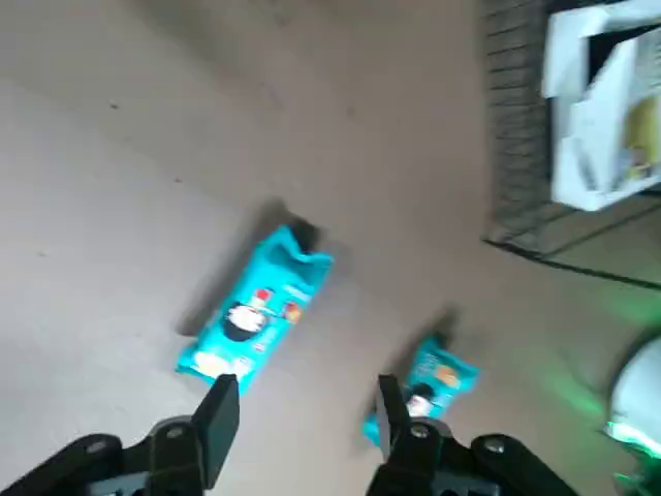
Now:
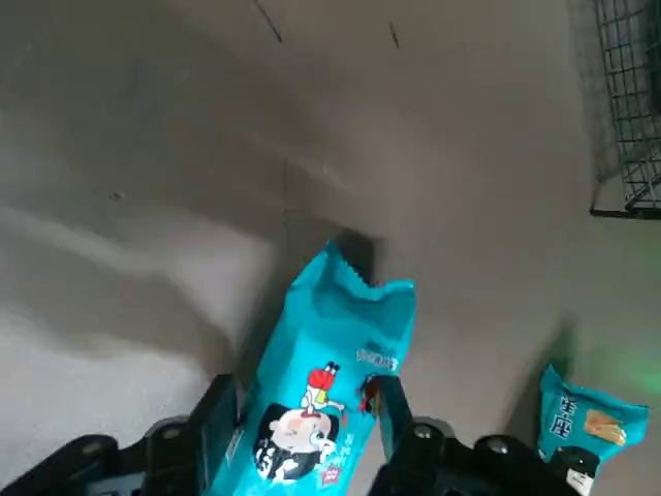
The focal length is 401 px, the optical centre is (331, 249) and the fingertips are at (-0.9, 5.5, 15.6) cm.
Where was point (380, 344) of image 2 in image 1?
[299, 285]
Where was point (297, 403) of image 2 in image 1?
[247, 303]
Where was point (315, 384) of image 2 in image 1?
[259, 296]
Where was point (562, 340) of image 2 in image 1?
[447, 320]
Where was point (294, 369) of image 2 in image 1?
[250, 286]
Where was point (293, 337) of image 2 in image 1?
[253, 270]
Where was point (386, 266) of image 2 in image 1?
[320, 244]
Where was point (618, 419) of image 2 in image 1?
[457, 373]
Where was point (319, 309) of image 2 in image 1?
[270, 259]
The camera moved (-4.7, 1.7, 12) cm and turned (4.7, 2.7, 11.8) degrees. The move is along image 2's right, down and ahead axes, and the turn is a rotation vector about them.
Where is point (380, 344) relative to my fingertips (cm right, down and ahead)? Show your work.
Match in image 1: (299, 285)
Lens distortion: small
Corrected for the turn = (299, 285) rotated by (-4.7, -2.7, -11.8) degrees = (291, 326)
Shift in x = 291 - 380 = -89 px
Pixels from centre = 291 - 331 = -40 px
Depth = (focal length × move right - pixels from centre × move ahead) / shift = (401 × (-4.7) - (-40) × 12) / (-89) = (-1884.7 - (-480)) / (-89) = -1404.7 / (-89) = 15.8 cm
Right of the camera = (x - centre x) × depth / focal length = (380 - 331) × 15.8 / 401 = 1.9 cm
Down from the camera = (y - centre y) × depth / focal length = (344 - 249) × 15.8 / 401 = 3.7 cm
From the fingertips = (right, down, depth) - fingertips = (1.9, 3.7, 15.8) - (-0.9, 5.5, 15.6) = (2.8, -1.8, 0.2) cm
Is that point where the fingertips would close? maybe
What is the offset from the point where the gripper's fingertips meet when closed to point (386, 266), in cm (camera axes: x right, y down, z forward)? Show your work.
Match in image 1: (320, 244)
Lens distortion: small
Corrected for the turn = (320, 244) rotated by (-4.7, -2.7, -11.8) degrees = (304, 281)
Shift in x = 304 - 386 = -82 px
Pixels from centre = 304 - 331 = -27 px
Depth = (focal length × move right - pixels from centre × move ahead) / shift = (401 × (-4.7) - (-27) × 12) / (-82) = (-1884.7 - (-324)) / (-82) = -1560.7 / (-82) = 19.0 cm
Right of the camera = (x - centre x) × depth / focal length = (386 - 331) × 19.0 / 401 = 2.6 cm
Down from the camera = (y - centre y) × depth / focal length = (266 - 249) × 19.0 / 401 = 0.8 cm
From the fingertips = (right, down, depth) - fingertips = (2.6, 0.8, 19.0) - (-0.9, 5.5, 15.6) = (3.5, -4.7, 3.4) cm
Is that point where the fingertips would close? no
